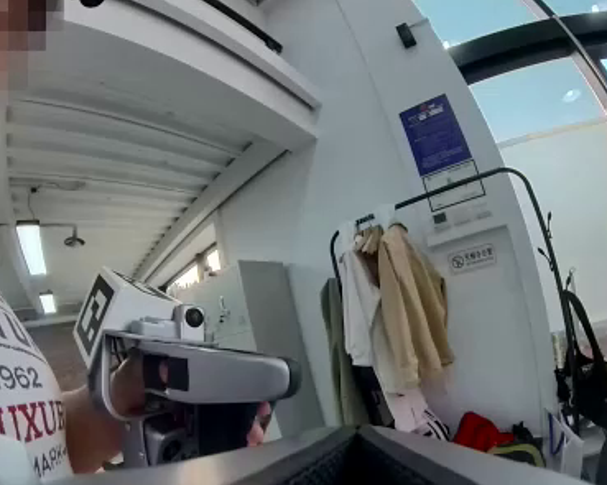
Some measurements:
is the camera less than 43 centimetres away from the coat rack at [550, 254]
(yes/no)
no
